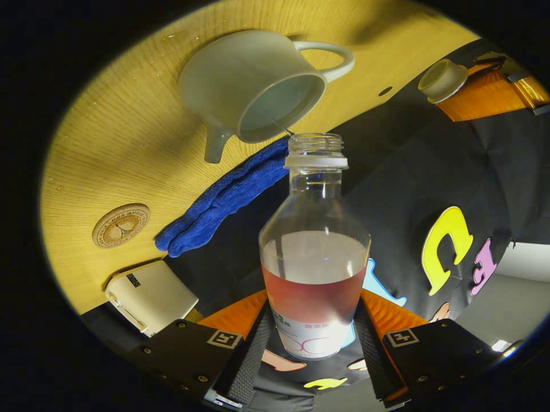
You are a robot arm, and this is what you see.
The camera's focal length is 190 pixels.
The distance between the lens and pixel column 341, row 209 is 3.5 inches.
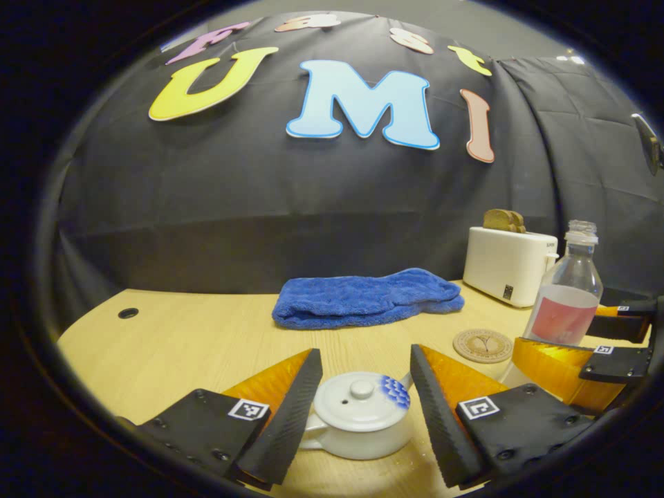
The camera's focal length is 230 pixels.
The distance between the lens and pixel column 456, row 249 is 21.6 inches.
